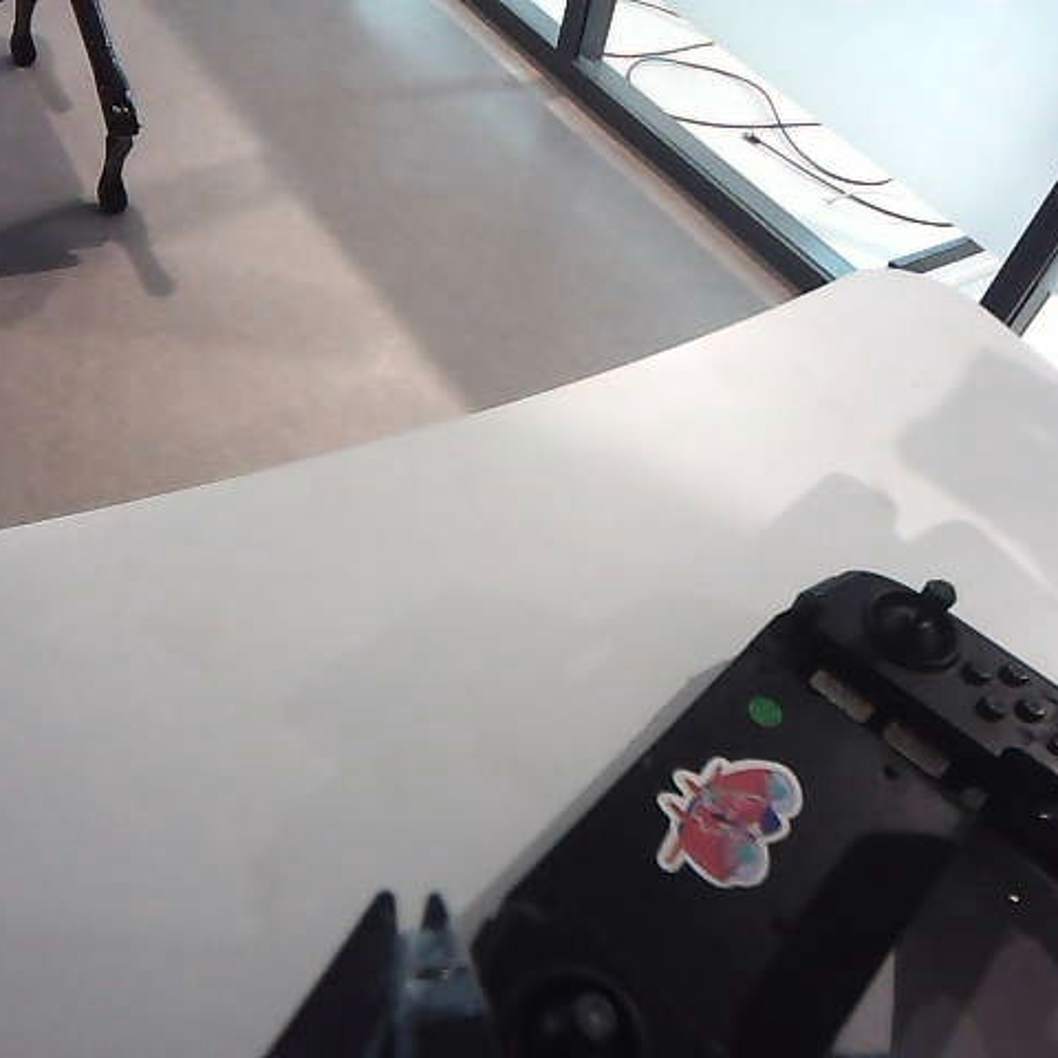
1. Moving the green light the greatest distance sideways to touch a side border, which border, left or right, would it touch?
left
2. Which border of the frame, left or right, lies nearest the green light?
right
